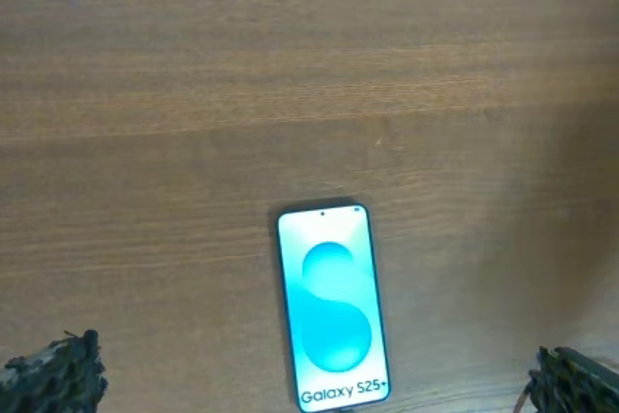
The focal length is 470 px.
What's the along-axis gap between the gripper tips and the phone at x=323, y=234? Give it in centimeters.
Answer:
25.7 cm
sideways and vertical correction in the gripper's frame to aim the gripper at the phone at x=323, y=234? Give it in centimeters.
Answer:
left: 0.2 cm, then down: 11.8 cm
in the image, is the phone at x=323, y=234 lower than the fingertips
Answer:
no
